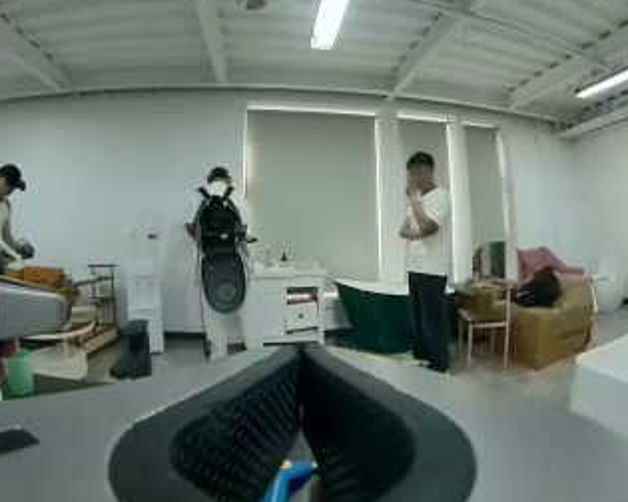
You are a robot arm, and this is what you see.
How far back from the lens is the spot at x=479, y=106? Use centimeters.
Roughly 359.7 cm.
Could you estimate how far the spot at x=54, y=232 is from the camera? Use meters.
The spot at x=54, y=232 sits about 2.974 m away.
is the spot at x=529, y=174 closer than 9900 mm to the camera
Yes
